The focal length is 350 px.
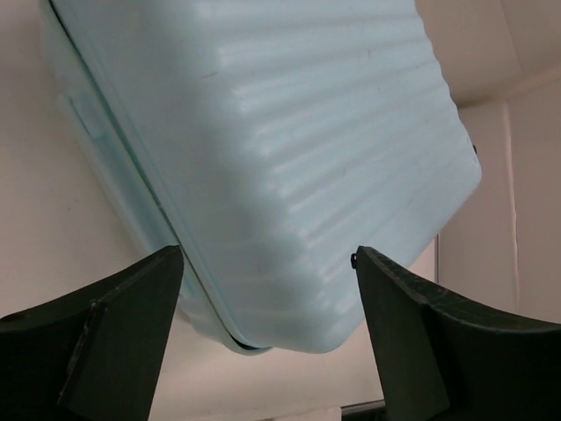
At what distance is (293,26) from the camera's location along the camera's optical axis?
0.931ft

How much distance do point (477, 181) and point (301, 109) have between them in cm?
34.0

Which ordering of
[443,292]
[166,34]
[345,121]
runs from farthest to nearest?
[345,121]
[166,34]
[443,292]

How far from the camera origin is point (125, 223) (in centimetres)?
36.8

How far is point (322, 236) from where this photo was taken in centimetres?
27.6

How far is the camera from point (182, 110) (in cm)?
24.9

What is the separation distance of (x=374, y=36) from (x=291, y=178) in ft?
0.672

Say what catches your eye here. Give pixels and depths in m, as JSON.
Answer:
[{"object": "luggage", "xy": [289, 157], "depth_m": 0.264}]

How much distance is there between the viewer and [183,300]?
0.385 m

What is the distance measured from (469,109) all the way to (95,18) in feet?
3.245

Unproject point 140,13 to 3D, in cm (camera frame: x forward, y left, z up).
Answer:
(23.5, 9.5, 13.3)

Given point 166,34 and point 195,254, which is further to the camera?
point 195,254

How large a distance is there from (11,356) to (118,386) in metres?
0.043

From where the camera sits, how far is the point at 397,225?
0.343 metres

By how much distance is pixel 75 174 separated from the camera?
38.5 cm

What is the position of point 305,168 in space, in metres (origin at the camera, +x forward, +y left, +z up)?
(0.273, -0.019, 0.033)

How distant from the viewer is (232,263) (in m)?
0.285

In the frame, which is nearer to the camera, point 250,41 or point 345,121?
point 250,41
